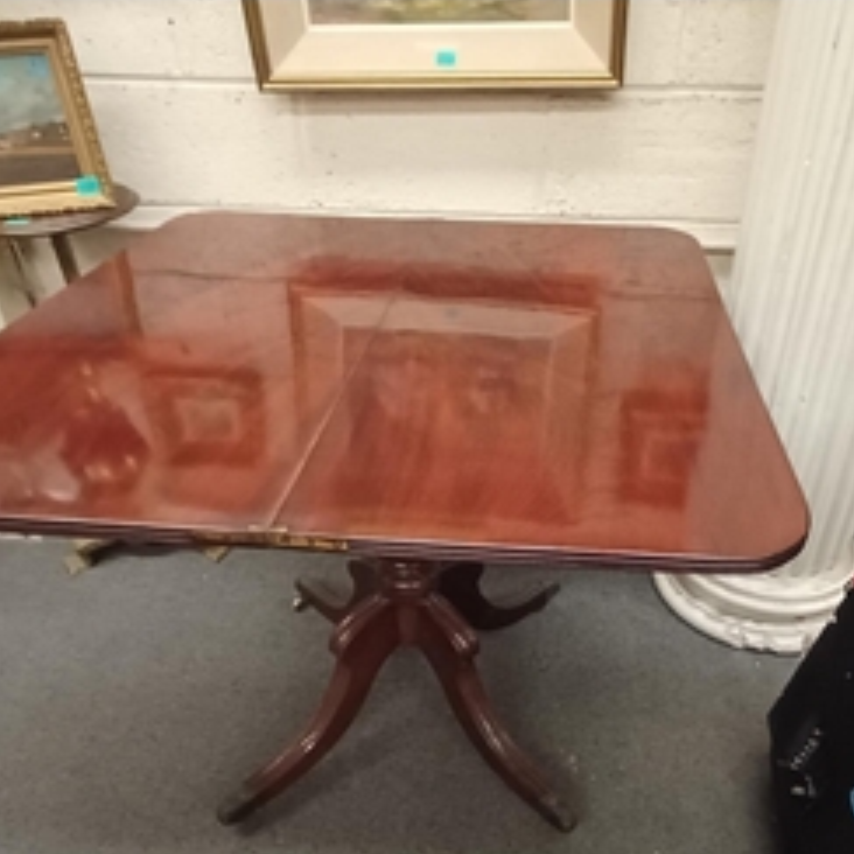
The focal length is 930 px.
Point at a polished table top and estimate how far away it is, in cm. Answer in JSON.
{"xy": [355, 404], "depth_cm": 99.0}
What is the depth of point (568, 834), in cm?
129.3
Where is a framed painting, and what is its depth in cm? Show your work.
Position in the image: (435, 40)
Edges: (250, 36), (624, 40)
Span in pixels = sqrt((624 - 250)**2 + (40 - 36)**2) = 374 px
Physical span ~ 56.9 cm
Distance from the camera = focal length * physical span / span in pixels = 930 * 56.9 / 374 = 141.5 cm
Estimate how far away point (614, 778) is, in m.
1.363
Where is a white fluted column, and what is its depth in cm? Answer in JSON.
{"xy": [848, 264], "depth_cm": 125.0}
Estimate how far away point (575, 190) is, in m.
1.535
